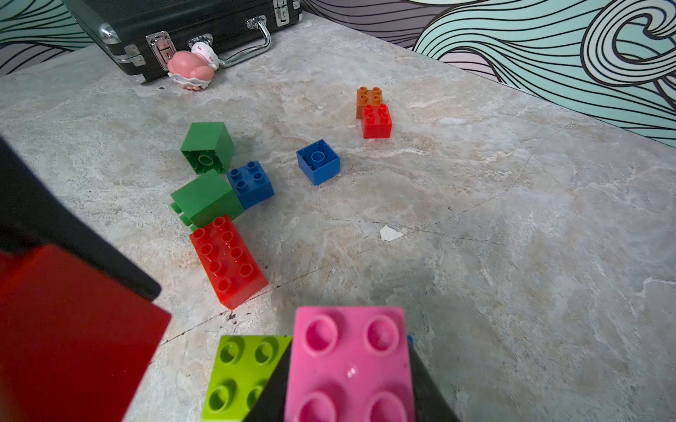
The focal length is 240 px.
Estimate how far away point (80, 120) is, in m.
0.273
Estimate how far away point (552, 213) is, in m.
0.241
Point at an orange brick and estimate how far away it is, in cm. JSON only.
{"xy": [369, 95], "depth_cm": 31.1}
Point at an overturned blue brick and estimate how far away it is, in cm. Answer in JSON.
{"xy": [319, 160], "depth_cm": 23.9}
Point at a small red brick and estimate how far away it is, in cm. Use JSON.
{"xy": [377, 122], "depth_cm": 27.6}
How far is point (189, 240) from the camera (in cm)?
20.2
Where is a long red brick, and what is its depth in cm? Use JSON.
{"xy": [228, 261], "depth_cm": 18.1}
